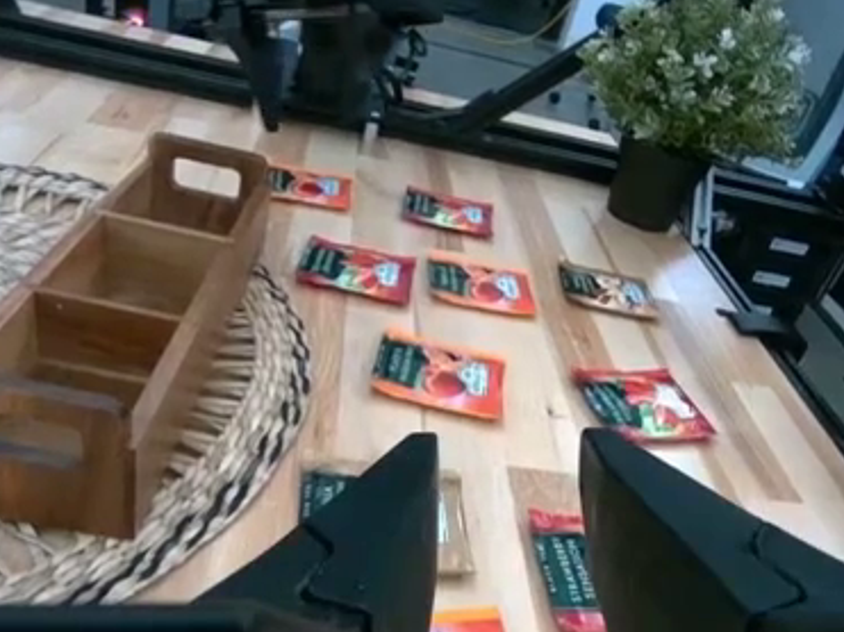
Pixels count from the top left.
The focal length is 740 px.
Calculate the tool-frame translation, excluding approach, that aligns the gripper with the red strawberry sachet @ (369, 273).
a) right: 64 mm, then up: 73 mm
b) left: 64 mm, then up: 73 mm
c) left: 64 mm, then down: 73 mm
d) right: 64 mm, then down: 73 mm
c)
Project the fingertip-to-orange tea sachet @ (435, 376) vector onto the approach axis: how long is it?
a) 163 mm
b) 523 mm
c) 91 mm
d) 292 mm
d)
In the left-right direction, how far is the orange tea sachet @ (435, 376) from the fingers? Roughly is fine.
left: 18 mm
